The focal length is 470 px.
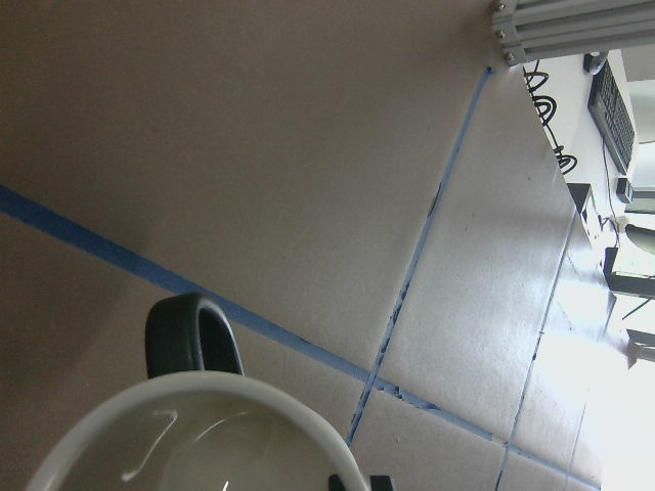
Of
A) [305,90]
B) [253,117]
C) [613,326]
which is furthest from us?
[613,326]

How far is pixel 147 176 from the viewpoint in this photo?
0.244 m

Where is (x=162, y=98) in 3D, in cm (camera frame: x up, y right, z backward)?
(7.7, -8.5, -24.4)

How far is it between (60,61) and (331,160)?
7.08 inches

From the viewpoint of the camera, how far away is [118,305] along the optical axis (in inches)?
9.47

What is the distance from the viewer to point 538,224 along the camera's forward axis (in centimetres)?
65.9

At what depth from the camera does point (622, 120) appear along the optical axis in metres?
1.295

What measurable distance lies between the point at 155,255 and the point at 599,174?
128.2 centimetres

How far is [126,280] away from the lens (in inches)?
9.53

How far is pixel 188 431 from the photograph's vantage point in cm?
17.5

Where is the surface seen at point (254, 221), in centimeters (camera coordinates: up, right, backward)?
(1.6, -4.6, -29.7)

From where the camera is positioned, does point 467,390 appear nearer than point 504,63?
No

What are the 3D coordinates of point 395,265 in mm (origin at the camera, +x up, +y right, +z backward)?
(-16, 60, -416)

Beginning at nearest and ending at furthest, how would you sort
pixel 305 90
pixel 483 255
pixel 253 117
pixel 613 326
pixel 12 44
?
pixel 12 44 < pixel 253 117 < pixel 305 90 < pixel 483 255 < pixel 613 326

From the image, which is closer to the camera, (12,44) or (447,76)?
(12,44)

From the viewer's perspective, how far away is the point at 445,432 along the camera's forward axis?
526 millimetres

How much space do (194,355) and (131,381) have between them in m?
0.112

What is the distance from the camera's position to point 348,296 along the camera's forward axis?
14.70 inches

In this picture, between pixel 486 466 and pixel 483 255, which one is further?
pixel 486 466

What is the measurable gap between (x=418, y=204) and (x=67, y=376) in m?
0.307

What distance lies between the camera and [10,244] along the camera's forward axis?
20.3cm

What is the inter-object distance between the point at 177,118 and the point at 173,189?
38mm

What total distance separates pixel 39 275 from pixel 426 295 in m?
0.336
